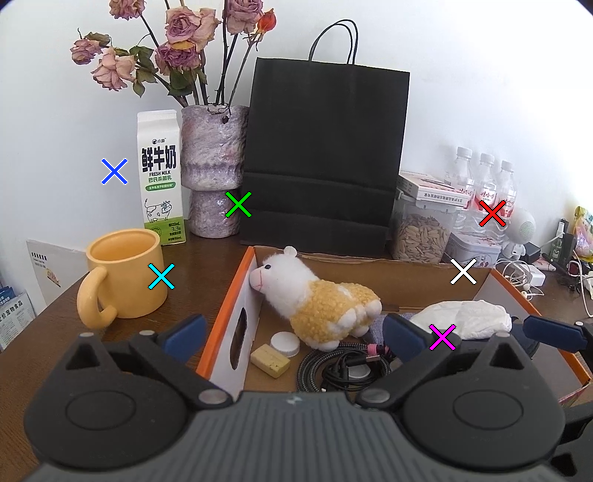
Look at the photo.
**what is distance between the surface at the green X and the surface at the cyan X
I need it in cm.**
23.6 centimeters

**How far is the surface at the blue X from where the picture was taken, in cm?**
57.1 centimeters

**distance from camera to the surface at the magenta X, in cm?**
8.7 centimeters

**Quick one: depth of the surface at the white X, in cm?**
31.3 centimeters

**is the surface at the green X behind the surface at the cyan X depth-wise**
yes

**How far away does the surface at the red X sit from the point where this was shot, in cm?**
48.0 centimeters

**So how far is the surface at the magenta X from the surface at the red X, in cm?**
54.9 centimeters

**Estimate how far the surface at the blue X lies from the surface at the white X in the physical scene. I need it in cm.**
75.6 centimeters

